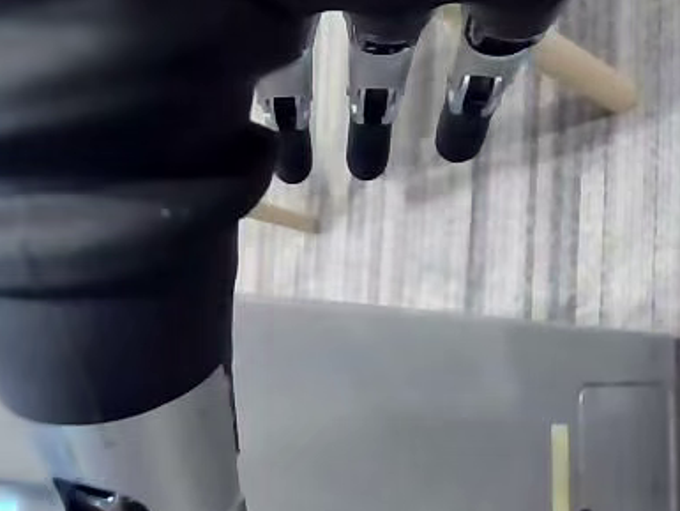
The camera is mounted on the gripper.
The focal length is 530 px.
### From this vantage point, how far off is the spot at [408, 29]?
It's roughly 4.6 in from the lens.

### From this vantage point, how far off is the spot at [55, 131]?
It's roughly 1.8 in from the lens.

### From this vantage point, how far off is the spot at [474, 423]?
It's roughly 10.9 in from the lens.

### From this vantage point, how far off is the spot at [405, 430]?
It's roughly 9.7 in from the lens.

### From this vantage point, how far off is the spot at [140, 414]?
It's roughly 2.4 in from the lens.

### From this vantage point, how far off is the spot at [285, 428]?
It's roughly 8.2 in from the lens.

